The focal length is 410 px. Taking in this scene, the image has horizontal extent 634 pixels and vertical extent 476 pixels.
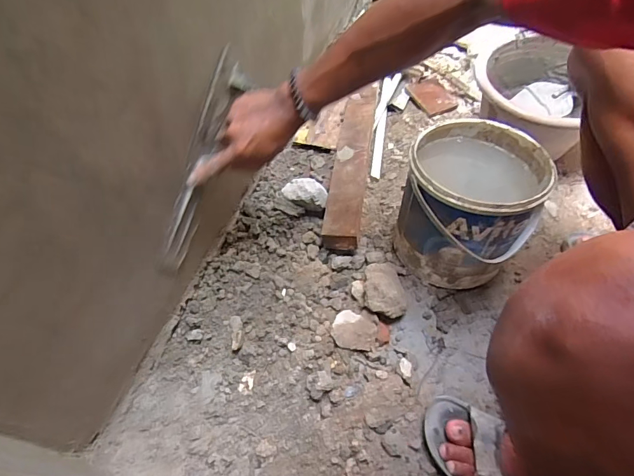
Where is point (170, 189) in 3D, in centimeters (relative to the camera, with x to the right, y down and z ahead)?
(-18.0, -6.0, 48.5)

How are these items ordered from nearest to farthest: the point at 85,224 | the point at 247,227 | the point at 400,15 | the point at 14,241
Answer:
the point at 14,241 → the point at 85,224 → the point at 400,15 → the point at 247,227

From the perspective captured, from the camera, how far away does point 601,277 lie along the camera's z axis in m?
0.199

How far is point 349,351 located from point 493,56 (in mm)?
581

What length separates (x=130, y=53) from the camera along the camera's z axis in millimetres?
359

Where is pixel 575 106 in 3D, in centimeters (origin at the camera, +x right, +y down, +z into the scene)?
(45.7, -23.3, 76.5)

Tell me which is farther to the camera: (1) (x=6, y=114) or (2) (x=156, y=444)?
(2) (x=156, y=444)

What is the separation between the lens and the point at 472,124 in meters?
0.614

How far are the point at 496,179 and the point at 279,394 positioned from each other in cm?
43.4

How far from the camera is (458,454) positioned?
19.53 inches

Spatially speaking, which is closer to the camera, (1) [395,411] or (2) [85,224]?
(2) [85,224]

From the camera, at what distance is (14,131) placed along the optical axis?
10.39 inches

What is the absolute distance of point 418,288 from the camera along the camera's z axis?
2.160ft

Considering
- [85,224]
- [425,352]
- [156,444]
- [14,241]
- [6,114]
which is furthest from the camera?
[425,352]

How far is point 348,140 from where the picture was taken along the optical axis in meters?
0.773

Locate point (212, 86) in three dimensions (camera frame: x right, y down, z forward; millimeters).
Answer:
(-134, -192, 507)

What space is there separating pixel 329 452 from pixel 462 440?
0.161m

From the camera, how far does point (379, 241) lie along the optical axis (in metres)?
0.719

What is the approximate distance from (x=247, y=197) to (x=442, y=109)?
0.477 m

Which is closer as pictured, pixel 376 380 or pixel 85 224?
pixel 85 224

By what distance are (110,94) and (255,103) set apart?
0.190 metres

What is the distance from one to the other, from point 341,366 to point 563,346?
40.9cm

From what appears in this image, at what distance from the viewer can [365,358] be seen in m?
0.580
